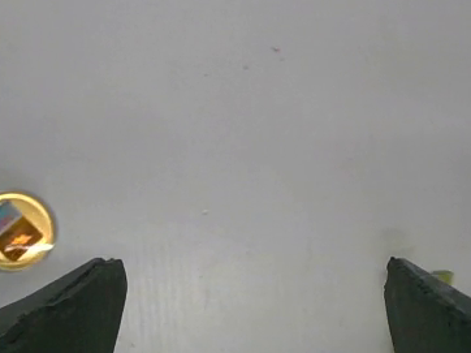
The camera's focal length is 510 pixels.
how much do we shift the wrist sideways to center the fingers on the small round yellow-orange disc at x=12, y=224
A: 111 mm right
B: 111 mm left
B
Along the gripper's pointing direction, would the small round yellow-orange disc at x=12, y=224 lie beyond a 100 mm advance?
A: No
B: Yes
A
